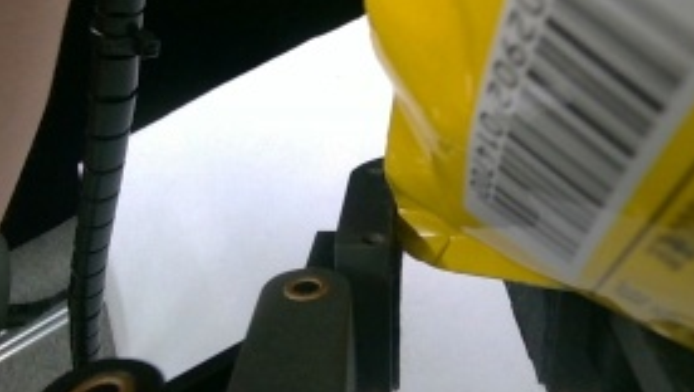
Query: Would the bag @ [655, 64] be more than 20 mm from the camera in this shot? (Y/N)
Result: Y
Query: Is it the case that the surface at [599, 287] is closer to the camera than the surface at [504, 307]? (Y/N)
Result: Y
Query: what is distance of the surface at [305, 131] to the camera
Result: 333 mm
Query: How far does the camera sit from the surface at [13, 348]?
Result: 1177 mm
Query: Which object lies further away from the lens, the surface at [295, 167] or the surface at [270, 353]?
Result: the surface at [295, 167]
